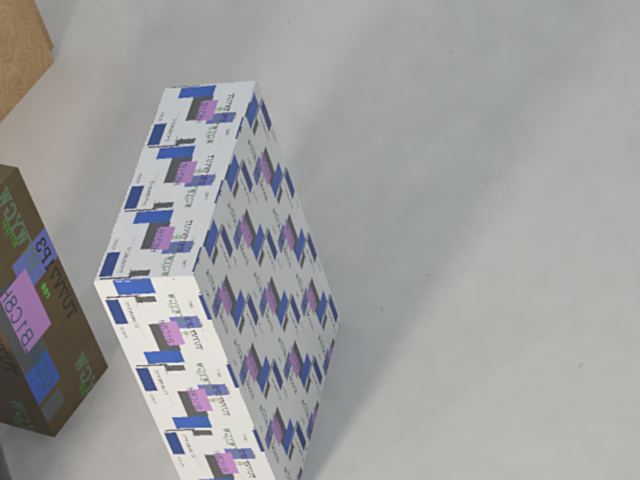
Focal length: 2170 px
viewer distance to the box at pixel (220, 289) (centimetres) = 126
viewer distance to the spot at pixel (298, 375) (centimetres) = 139
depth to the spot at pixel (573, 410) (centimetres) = 137
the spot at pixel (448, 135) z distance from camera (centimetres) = 160
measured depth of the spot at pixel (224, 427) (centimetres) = 131
